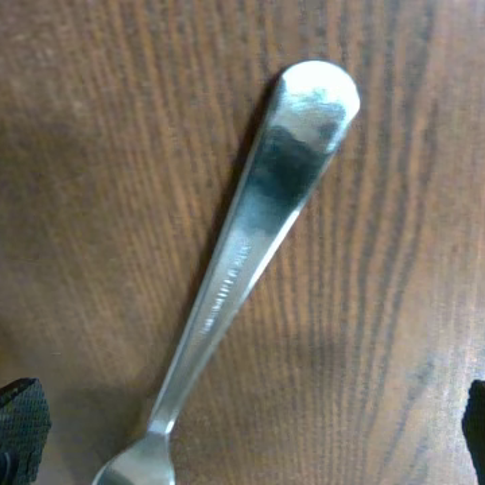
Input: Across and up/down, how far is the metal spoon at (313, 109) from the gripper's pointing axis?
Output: right 1 in; up 2 in
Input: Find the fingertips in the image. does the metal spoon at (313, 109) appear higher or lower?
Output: higher
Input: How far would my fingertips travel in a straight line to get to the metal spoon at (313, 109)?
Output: 3 in
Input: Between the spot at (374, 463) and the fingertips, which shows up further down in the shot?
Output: the spot at (374, 463)
